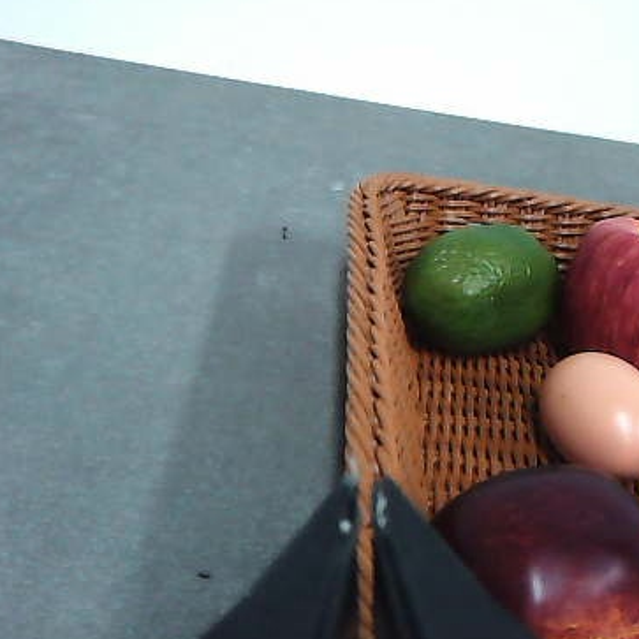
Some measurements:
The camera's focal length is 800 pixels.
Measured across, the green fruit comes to 70 mm.
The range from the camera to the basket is 325 mm.
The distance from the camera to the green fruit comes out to 339 mm.
